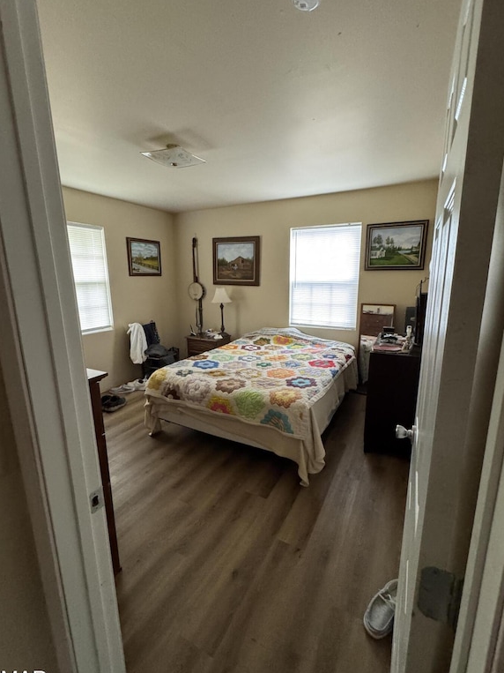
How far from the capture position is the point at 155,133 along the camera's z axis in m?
2.20

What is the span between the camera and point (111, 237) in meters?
4.00

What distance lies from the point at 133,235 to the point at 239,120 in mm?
2767

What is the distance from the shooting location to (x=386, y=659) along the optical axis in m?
1.22

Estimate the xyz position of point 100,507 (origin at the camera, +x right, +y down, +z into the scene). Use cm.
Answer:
(-41, 46, 83)

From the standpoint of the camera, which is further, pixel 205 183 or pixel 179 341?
pixel 179 341

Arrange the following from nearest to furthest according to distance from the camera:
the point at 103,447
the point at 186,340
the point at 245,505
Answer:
the point at 103,447 → the point at 245,505 → the point at 186,340

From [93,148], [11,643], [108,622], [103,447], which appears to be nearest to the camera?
[11,643]

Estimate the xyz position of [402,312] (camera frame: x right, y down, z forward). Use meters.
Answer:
(1.80, -0.28, 3.69)

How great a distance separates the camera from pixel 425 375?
1001mm

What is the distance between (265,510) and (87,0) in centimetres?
263

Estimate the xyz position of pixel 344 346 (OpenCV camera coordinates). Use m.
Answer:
(1.16, 0.12, 3.84)

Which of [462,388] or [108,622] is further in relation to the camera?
[108,622]

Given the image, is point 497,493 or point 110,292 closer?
point 497,493

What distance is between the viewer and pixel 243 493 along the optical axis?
213cm

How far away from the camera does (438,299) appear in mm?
712

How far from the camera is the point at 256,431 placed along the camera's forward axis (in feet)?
7.84

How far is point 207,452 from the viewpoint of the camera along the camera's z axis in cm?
265

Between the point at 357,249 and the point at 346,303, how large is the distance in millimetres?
689

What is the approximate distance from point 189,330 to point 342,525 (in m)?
3.99

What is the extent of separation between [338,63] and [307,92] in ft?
0.80

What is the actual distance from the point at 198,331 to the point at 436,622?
4.79 m

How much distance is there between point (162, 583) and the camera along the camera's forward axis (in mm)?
1519
